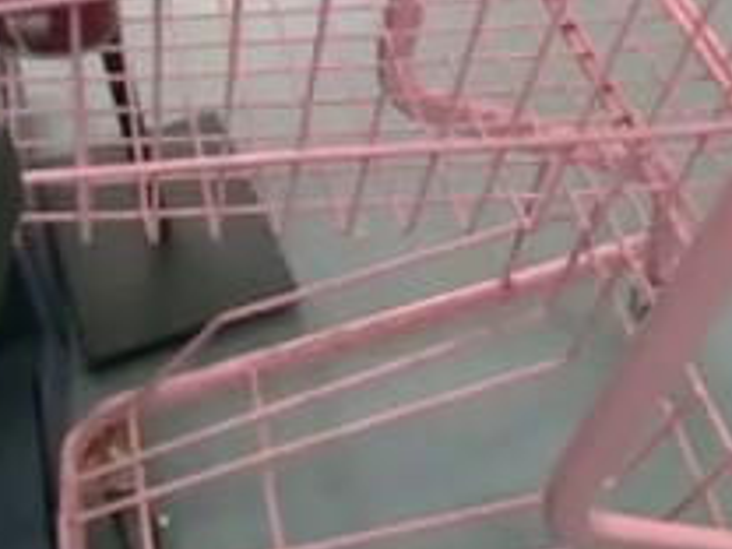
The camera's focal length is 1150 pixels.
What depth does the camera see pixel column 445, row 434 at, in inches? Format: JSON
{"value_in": 41.4}
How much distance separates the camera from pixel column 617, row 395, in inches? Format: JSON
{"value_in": 20.9}
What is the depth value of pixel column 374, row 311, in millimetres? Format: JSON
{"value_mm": 1127}
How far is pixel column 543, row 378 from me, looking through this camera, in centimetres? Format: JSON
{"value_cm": 109.3}
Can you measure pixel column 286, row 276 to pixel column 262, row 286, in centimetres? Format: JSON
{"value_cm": 2.7}
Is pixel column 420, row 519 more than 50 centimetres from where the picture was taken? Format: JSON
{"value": true}
